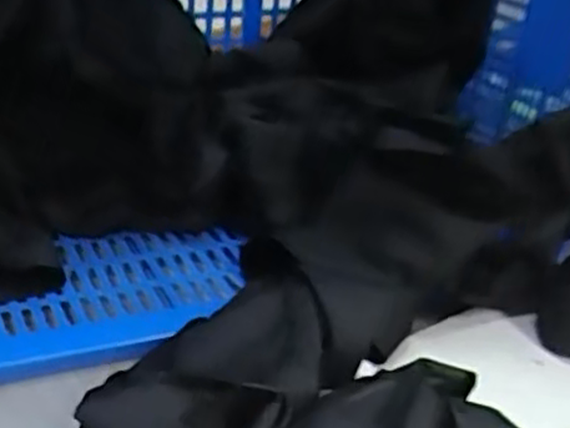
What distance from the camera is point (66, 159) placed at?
68.0 centimetres

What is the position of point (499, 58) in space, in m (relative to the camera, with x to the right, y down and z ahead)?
(0.199, -0.143, 0.789)

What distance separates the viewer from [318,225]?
68.8 cm

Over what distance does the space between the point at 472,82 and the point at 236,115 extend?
9.82 inches

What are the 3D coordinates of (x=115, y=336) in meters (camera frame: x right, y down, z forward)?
(-0.131, 0.094, 0.587)

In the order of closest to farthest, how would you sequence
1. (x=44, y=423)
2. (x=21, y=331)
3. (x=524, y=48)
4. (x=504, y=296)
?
(x=44, y=423), (x=21, y=331), (x=504, y=296), (x=524, y=48)

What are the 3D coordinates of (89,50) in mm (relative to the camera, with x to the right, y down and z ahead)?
(-156, -128, 626)

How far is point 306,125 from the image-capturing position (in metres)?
0.741

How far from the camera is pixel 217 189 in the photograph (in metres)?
0.685

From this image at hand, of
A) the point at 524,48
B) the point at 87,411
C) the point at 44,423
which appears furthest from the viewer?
the point at 524,48

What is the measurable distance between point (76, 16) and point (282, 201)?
0.232 m

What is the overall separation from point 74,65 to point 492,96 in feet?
1.380

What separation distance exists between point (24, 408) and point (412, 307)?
314mm

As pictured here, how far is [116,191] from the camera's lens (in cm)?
69.3

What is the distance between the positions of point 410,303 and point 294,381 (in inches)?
7.60

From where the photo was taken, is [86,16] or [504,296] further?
[504,296]

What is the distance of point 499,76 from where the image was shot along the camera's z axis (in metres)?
0.802

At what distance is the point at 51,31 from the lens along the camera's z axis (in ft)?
2.008

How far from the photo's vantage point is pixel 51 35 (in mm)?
613

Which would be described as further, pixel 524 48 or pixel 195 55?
pixel 524 48

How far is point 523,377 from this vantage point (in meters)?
0.606

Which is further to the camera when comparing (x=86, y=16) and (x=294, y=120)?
(x=294, y=120)

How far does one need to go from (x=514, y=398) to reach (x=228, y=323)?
22.0cm
